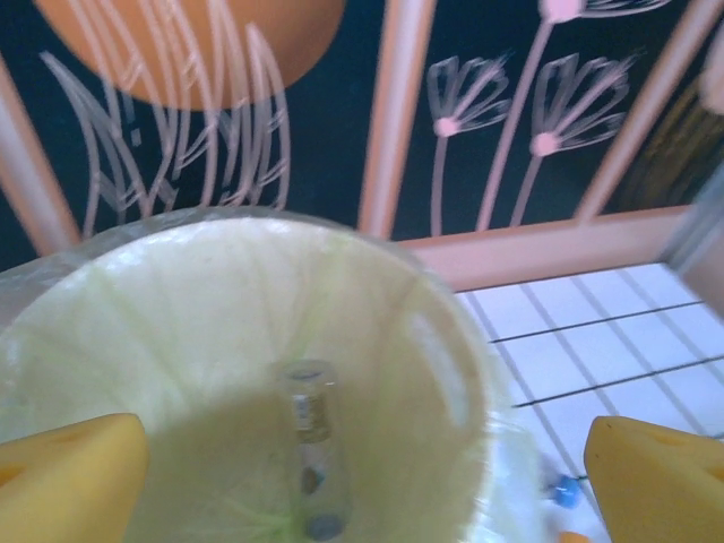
**Question:** what's the real distance pixel (379, 284) to pixel (117, 58)
Measure in cm.
**Answer:** Around 28.0 centimeters.

**Question:** What is the distance between the camera and pixel (583, 33)? Measure in cm.
**Answer:** It's about 46.4 centimeters away.

**Question:** Depth reading at pixel (117, 58)? Measure in cm.
**Answer:** Estimated at 35.7 centimeters.

**Question:** Between pixel (484, 290) and pixel (96, 480), what's closest to the camera?
**Answer:** That would be pixel (96, 480).

